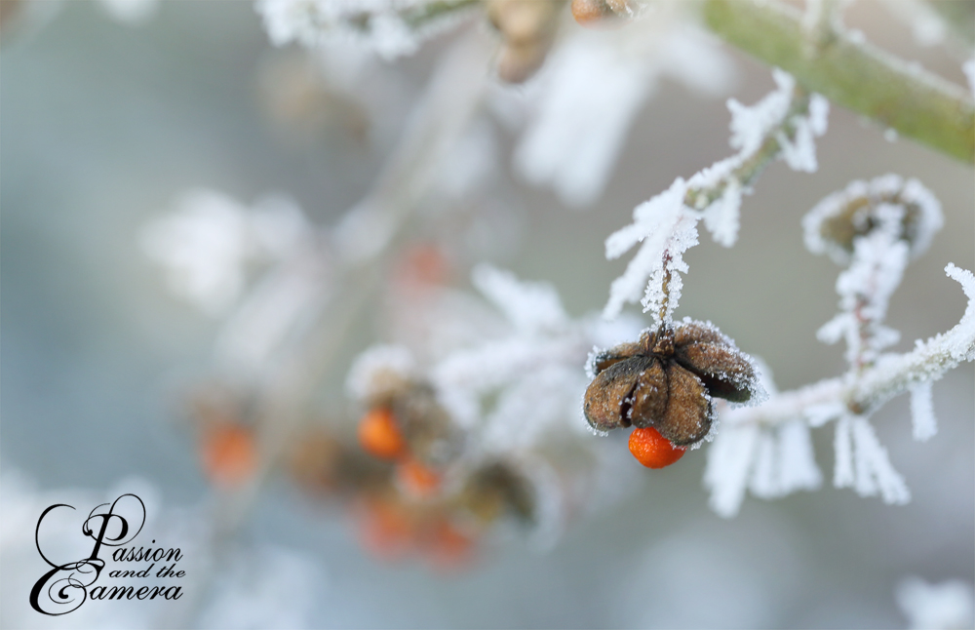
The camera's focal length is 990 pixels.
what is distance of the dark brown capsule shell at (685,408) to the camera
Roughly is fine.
approximately 8 cm
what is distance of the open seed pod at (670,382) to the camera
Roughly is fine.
approximately 8 cm
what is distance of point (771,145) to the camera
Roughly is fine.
approximately 8 cm
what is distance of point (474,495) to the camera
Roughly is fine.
approximately 12 cm
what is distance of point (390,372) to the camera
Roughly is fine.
approximately 11 cm
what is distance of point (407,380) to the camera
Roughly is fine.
approximately 11 cm
